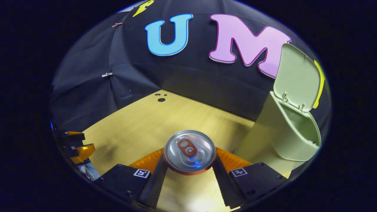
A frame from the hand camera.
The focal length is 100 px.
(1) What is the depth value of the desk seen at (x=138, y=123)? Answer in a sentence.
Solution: From the viewpoint of this photo, the desk seen at (x=138, y=123) is 44.6cm away.
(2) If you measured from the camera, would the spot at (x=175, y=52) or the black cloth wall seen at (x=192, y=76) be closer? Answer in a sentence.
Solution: Between the black cloth wall seen at (x=192, y=76) and the spot at (x=175, y=52), the nearer to the camera turns out to be the spot at (x=175, y=52).
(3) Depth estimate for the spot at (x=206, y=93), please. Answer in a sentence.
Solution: The spot at (x=206, y=93) lies at roughly 53.6cm from the camera.
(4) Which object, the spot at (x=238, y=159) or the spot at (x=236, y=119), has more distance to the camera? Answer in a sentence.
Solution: Depth comparison of the spot at (x=238, y=159) and the spot at (x=236, y=119): the farther is the spot at (x=236, y=119).
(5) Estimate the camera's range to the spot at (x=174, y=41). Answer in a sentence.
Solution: The z-distance from the camera to the spot at (x=174, y=41) is 35.5cm.
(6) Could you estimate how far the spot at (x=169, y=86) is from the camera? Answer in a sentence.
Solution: From the viewpoint of this photo, the spot at (x=169, y=86) is 67.3cm away.
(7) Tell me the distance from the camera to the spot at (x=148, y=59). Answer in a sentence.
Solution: The camera is separated from the spot at (x=148, y=59) by 51.9cm.
